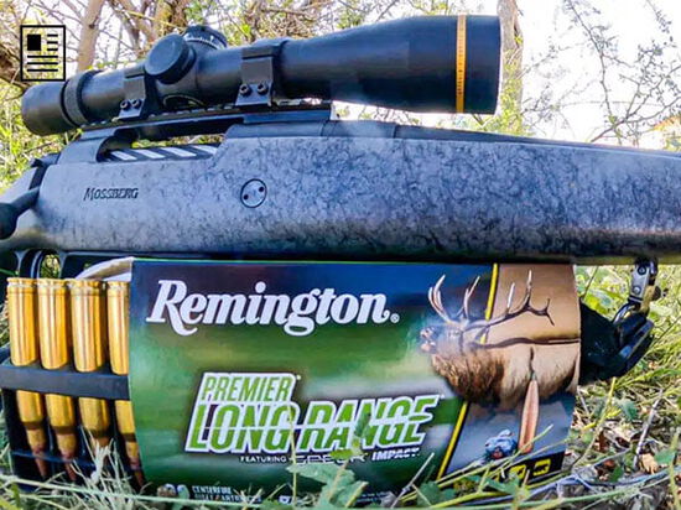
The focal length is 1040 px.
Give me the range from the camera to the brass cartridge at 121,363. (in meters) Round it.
I'd estimate 0.47 meters.
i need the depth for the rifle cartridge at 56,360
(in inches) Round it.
The depth is 19 inches.
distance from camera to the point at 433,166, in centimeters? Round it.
46 centimeters from the camera.
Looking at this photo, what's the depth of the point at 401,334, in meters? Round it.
I'd say 0.44 meters.
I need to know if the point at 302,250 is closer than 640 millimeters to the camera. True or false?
true
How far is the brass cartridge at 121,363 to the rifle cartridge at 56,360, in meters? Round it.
Somewhere around 0.04 meters.
